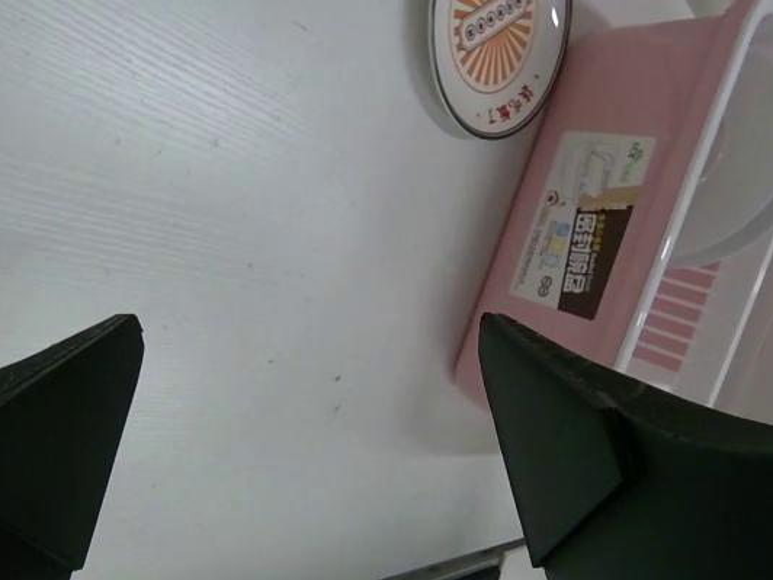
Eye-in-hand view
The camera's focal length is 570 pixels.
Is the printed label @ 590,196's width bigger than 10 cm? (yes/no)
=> no
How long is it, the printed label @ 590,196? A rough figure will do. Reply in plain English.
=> Physically, the printed label @ 590,196 is about 15 cm in length.
